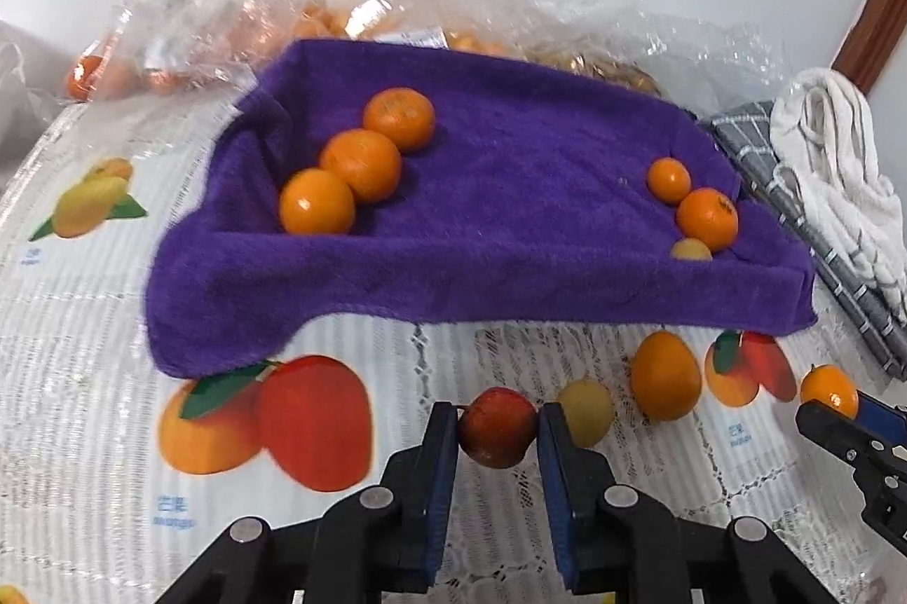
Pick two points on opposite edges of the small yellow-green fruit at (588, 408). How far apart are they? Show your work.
Physical span ≈ 2.4 cm
Edge pixels: (576, 379), (601, 439)
Apparent span = √((601 - 576)² + (439 - 379)²) = 65 px
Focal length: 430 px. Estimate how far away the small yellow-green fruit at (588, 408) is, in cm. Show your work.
Distance = focal length × physical span / apparent span = 430 × 2.4 / 65 = 15.9 cm
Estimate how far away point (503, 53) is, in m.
0.328
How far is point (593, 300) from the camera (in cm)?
18.8
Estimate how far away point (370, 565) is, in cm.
6.3
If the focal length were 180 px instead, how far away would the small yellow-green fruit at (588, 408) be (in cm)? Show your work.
Distance = focal length × physical span / apparent span = 180 × 2.4 / 65 = 6.6 cm
